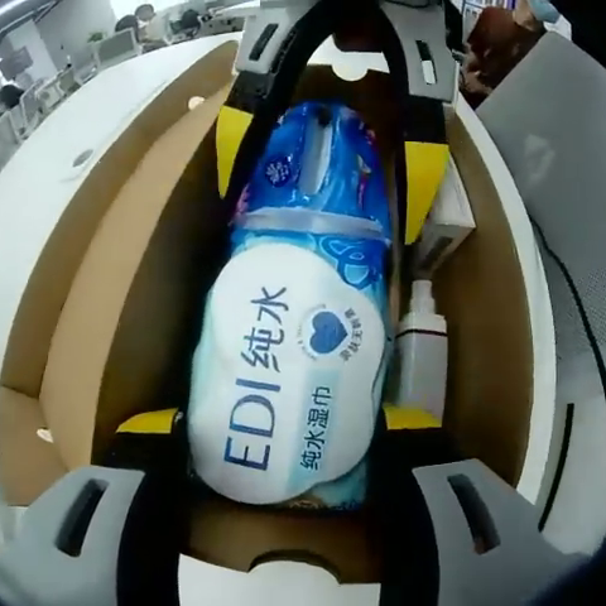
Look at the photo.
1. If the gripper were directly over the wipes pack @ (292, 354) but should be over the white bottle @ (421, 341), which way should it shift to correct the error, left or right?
right
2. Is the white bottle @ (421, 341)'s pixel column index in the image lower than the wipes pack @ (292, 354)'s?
no
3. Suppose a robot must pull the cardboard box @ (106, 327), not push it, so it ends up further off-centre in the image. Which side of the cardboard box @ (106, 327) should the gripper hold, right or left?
left
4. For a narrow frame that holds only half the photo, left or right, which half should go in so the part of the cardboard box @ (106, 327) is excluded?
right
